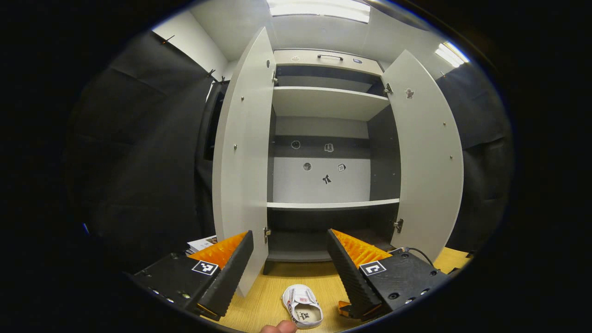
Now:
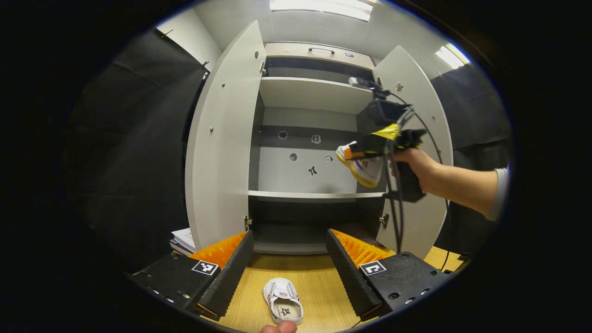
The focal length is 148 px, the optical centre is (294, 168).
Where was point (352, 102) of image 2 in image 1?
[363, 110]
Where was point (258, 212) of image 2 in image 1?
[274, 222]
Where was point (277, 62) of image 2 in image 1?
[287, 70]
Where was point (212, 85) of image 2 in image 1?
[233, 99]
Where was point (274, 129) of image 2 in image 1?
[286, 139]
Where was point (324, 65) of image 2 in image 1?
[334, 72]
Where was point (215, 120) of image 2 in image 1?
[237, 136]
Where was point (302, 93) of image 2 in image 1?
[314, 102]
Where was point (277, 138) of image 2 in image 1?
[290, 147]
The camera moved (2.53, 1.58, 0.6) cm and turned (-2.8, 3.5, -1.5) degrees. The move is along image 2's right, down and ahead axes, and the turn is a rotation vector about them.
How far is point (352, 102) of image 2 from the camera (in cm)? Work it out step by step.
In image 1: (363, 110)
Lens distortion: too large to triangulate
Depth by eye ≈ 59.1 cm
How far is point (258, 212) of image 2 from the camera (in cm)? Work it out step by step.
In image 1: (274, 222)
Lens distortion: too large to triangulate
Depth by eye ≈ 68.5 cm
